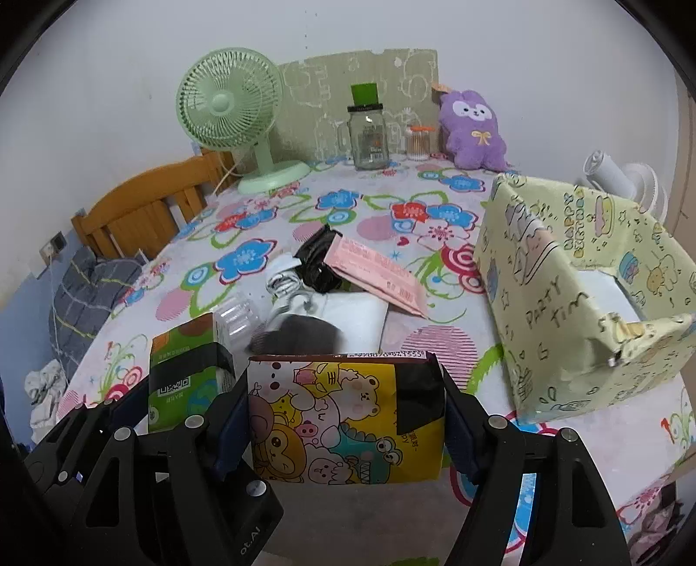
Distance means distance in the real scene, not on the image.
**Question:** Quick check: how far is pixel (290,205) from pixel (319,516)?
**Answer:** 42.3 centimeters

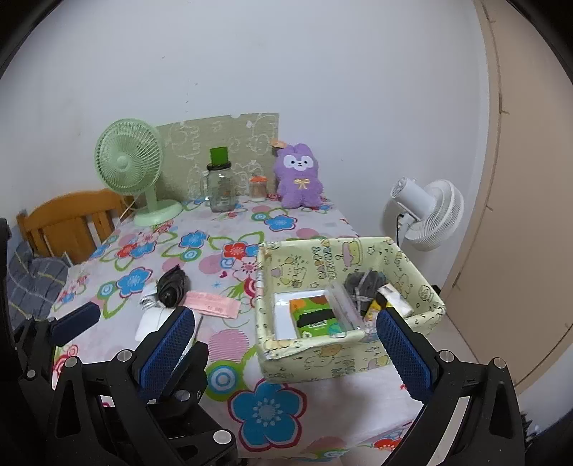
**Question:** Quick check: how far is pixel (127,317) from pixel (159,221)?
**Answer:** 36.7 centimeters

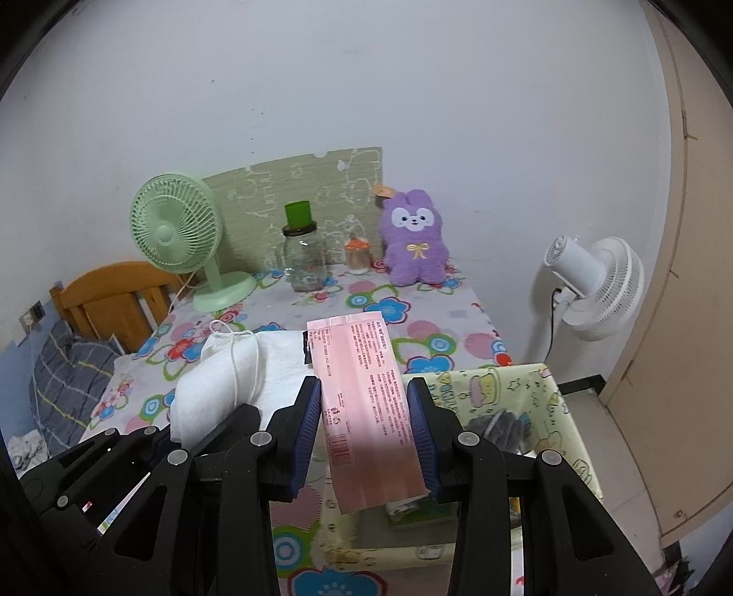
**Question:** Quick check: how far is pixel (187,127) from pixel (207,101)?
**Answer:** 8.8 centimeters

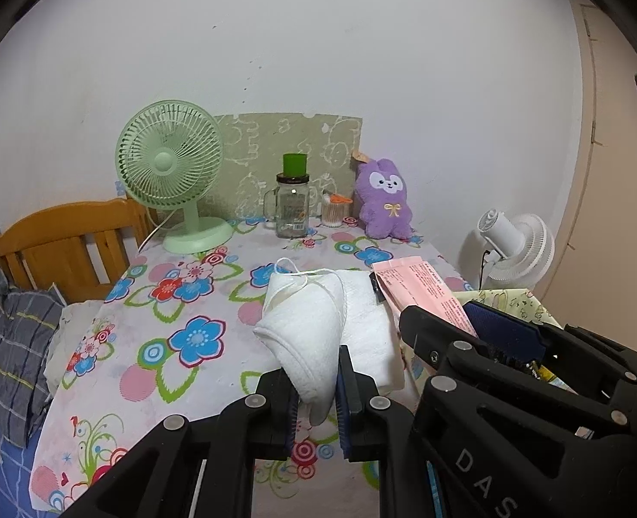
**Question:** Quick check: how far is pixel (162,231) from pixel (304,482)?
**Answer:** 66.9 centimeters

